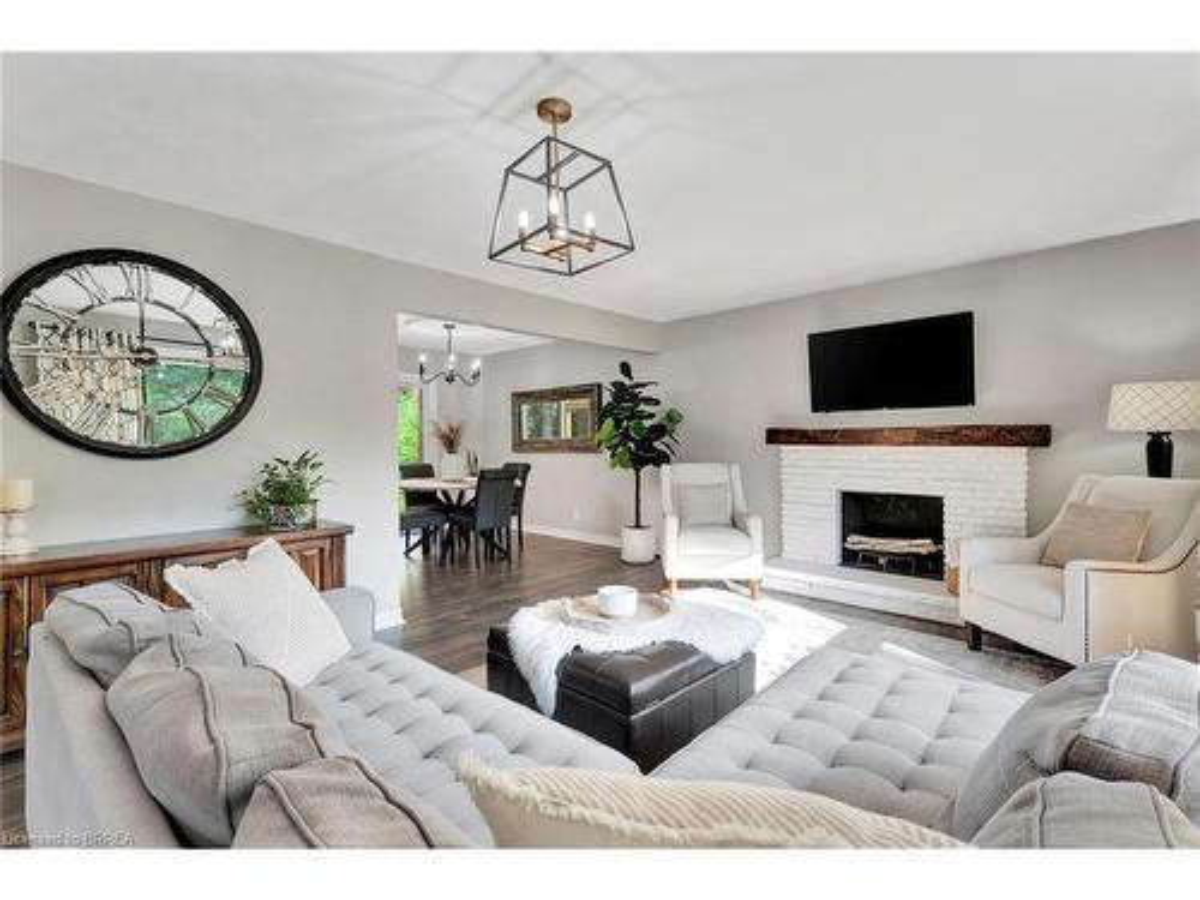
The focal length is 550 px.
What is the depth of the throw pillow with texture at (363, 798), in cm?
57.5
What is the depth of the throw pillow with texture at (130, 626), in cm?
115.2
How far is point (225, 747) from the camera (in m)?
0.734
